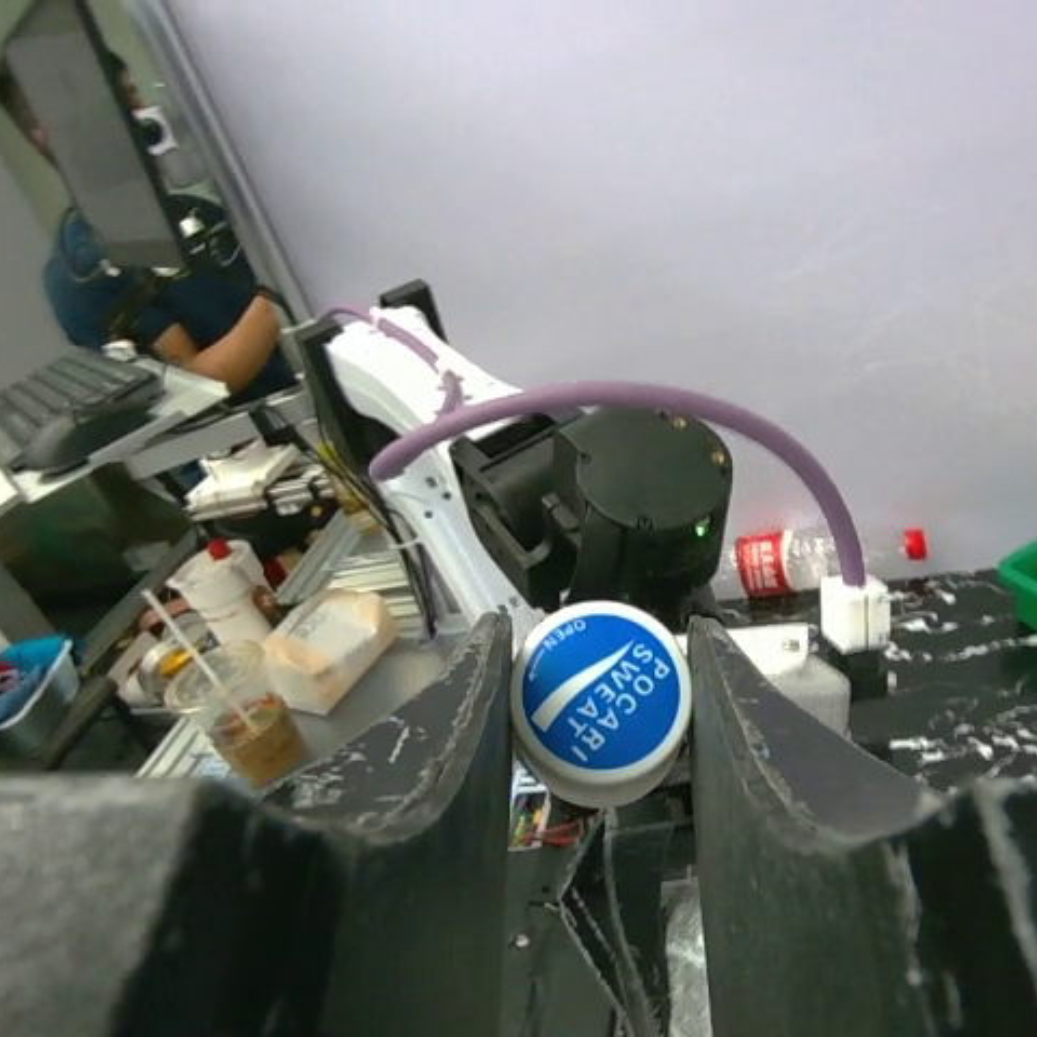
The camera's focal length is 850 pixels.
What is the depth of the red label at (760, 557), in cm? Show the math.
True size ~ 6.5 cm
Endpoints: (757, 534), (767, 596)
Size in the image = sqrt((767 - 757)**2 + (596 - 534)**2) = 63 px
Distance = focal length * true size / size in the image = 850 * 6.5 / 63 = 87.7 cm
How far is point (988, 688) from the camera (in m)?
0.709
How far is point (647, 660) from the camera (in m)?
0.126
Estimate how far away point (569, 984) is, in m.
0.586
